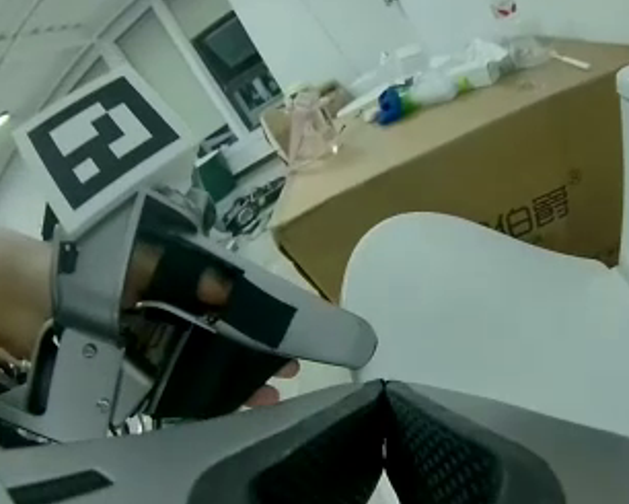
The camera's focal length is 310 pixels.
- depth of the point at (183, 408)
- approx. 0.16 m
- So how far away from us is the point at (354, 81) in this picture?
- approx. 3.26 m
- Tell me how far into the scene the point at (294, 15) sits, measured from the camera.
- approx. 3.18 m
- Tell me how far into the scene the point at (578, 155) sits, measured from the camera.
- approx. 0.43 m
